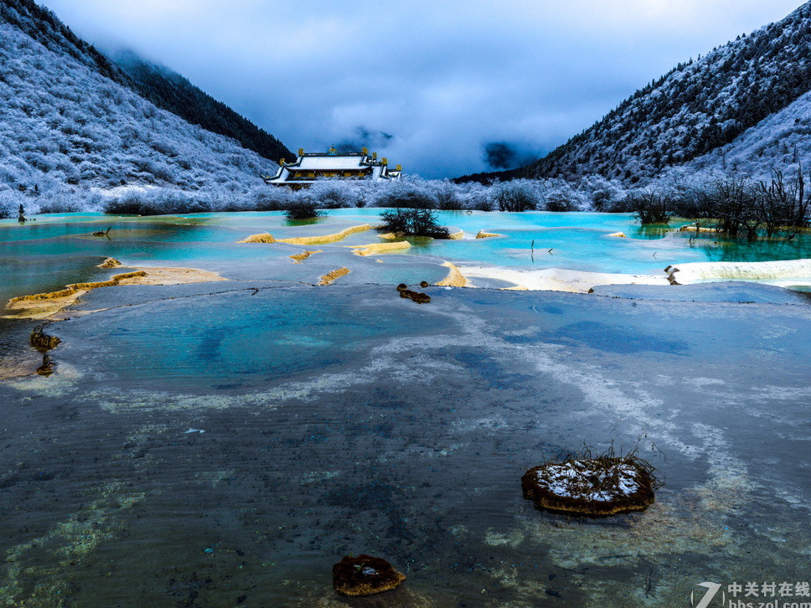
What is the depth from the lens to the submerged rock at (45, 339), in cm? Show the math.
Edges: (33, 329), (58, 346)
Physical size across the view ~ 27.2 cm
Size in the image = sqrt((58 - 33)**2 + (346 - 329)**2) = 30 px
Focal length ~ 490 px
Depth = focal length * physical size / size in the image = 490 * 27.2 / 30 = 444.3 cm
